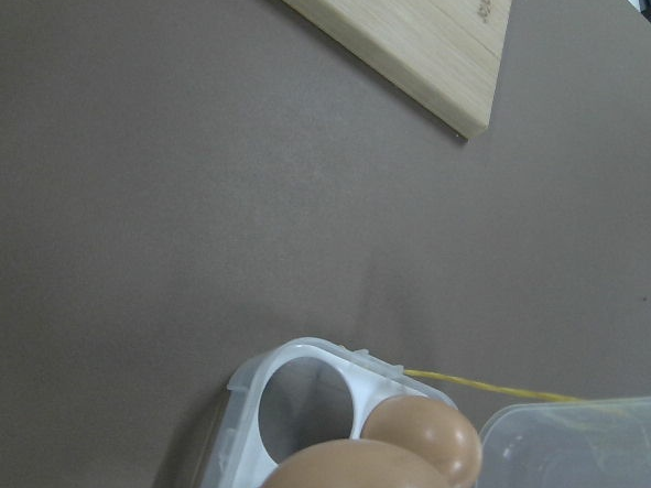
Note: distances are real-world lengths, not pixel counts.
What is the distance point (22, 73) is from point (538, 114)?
34.4cm

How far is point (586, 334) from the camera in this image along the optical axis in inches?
13.88

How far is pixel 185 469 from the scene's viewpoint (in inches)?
7.68

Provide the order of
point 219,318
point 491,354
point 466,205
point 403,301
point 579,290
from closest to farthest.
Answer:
point 219,318
point 403,301
point 491,354
point 466,205
point 579,290

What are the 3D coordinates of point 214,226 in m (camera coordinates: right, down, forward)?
(-0.050, -0.008, 0.230)

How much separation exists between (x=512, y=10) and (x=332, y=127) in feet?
0.77

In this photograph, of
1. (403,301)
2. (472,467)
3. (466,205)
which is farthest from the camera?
(466,205)

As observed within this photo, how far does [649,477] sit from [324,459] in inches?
4.98

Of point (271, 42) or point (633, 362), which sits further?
point (633, 362)

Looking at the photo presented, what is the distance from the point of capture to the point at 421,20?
32.3 centimetres

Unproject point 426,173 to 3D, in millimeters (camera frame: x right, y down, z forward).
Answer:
(61, -43, 312)

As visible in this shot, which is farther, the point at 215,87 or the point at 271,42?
the point at 271,42

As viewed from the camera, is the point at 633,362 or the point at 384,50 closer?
the point at 384,50

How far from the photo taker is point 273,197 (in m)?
0.25

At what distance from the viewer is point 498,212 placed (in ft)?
1.11

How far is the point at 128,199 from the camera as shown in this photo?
21.3 centimetres

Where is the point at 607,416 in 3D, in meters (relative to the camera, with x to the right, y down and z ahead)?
(0.105, 0.064, 0.190)

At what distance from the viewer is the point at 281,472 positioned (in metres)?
0.15

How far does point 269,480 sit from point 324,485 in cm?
2.0

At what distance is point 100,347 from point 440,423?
0.13 metres

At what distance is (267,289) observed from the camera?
0.23 meters

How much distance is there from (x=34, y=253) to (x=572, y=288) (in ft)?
1.08

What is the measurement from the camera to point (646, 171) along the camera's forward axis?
465mm
